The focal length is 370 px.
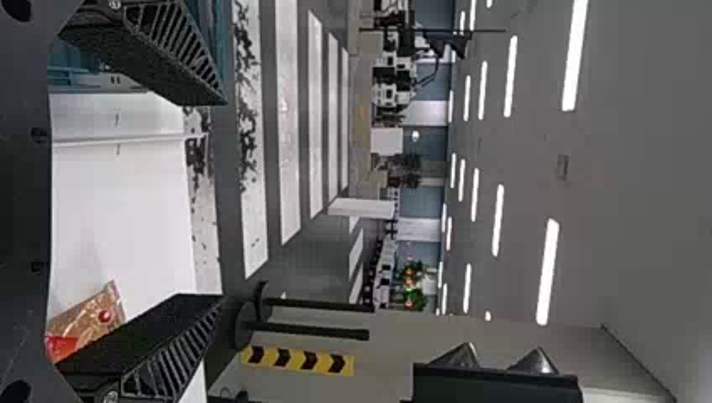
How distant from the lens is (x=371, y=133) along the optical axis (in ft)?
28.284

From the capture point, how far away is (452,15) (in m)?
12.706

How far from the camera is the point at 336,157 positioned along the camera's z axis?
17.839 ft

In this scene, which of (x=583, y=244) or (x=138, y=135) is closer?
(x=138, y=135)

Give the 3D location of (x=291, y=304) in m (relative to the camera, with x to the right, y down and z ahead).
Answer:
(-0.503, 0.816, 2.824)

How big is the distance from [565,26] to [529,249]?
103.67 inches

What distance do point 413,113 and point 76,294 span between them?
1361.3cm

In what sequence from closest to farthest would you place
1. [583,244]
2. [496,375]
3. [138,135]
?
[138,135] < [496,375] < [583,244]

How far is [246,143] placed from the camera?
2474 millimetres

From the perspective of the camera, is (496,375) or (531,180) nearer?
(496,375)

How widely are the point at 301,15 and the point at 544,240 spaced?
358.0 cm

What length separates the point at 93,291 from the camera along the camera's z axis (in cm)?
43.6

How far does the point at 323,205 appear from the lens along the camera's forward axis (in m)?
4.771

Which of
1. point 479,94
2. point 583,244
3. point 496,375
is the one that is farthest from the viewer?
point 479,94

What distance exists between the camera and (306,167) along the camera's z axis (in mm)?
3940

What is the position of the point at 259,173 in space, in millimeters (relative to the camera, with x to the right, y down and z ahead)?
(-723, -195, 2725)

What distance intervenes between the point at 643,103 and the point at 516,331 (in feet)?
6.191

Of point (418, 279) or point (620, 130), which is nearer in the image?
point (620, 130)

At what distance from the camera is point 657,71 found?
7.835 feet

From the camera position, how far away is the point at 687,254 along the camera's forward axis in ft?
6.759

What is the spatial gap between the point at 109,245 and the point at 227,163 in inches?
73.78

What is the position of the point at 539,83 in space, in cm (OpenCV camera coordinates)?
(233.0, -148.4, 459.3)

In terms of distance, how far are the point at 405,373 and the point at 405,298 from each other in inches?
332.60
